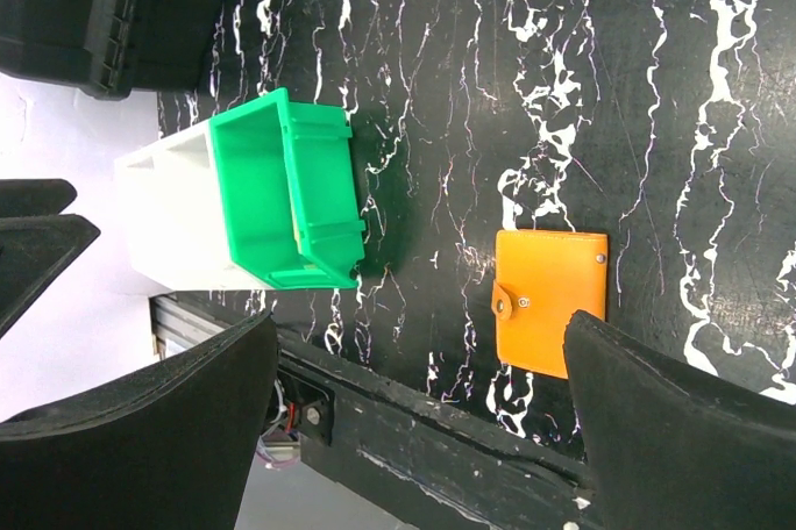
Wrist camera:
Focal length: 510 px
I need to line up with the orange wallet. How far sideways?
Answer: 0.093 m right
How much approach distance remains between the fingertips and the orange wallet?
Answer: 0.137 m
